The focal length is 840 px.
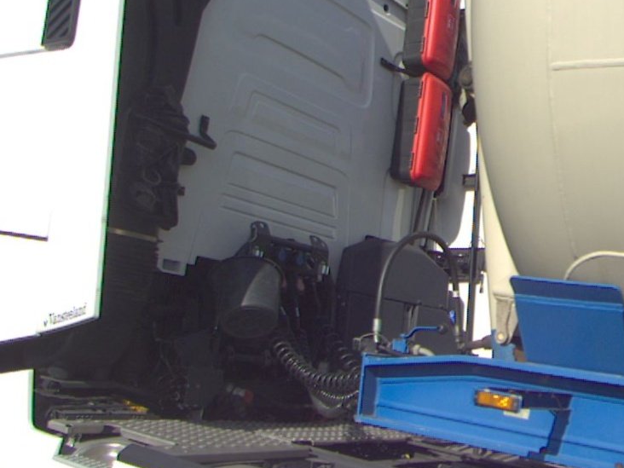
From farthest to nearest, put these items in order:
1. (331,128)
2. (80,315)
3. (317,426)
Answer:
(331,128) > (317,426) > (80,315)

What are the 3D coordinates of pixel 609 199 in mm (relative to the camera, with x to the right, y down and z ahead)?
(732, -93, 2021)

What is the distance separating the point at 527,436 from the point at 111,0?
205 cm

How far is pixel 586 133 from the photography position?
1993 mm

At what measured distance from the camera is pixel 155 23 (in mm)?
3542

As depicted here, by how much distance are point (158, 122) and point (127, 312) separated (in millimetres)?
719

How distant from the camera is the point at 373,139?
470 centimetres

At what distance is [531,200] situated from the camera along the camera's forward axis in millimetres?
2206

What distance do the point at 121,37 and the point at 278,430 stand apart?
1.66m

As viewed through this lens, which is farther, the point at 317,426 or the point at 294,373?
the point at 294,373

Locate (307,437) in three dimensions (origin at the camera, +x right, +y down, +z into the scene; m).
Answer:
(-0.02, 0.84, 3.66)

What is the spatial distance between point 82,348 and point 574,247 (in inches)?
80.7

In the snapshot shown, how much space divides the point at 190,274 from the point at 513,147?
201 centimetres

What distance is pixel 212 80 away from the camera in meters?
3.96

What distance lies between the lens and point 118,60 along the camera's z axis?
3.14 metres

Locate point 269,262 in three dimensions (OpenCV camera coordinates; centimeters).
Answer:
(-17, 12, 379)

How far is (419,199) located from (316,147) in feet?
2.90

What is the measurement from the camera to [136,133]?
132 inches

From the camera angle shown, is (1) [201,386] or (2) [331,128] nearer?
(1) [201,386]

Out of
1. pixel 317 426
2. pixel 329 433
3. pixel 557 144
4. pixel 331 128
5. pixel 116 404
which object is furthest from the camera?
pixel 331 128

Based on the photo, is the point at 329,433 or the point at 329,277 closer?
the point at 329,433

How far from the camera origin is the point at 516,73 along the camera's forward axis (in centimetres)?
214

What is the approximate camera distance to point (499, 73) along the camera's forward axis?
2.19 metres
